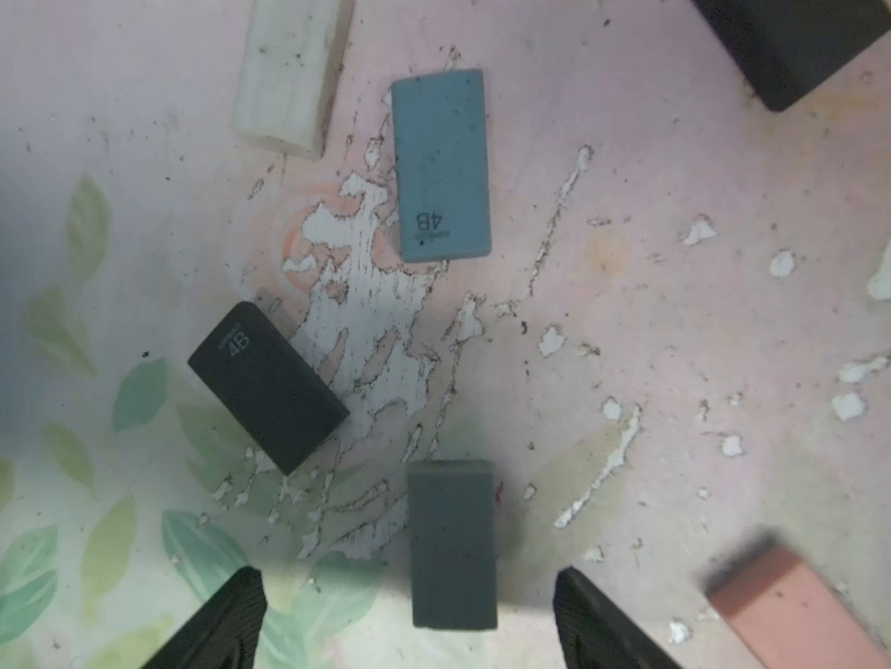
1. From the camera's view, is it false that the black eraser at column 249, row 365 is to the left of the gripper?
no
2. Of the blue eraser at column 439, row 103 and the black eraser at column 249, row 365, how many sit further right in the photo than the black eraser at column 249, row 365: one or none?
one
